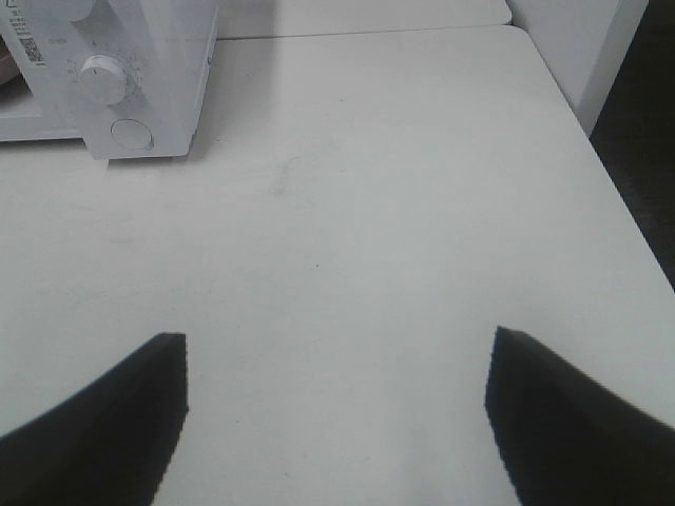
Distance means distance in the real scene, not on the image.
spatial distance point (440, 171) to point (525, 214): 92 millimeters.
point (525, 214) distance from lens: 479 millimeters.
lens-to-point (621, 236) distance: 461 millimeters.
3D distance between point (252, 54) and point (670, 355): 548 millimeters.
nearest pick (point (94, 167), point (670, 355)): Point (670, 355).
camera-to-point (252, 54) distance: 669 millimeters.
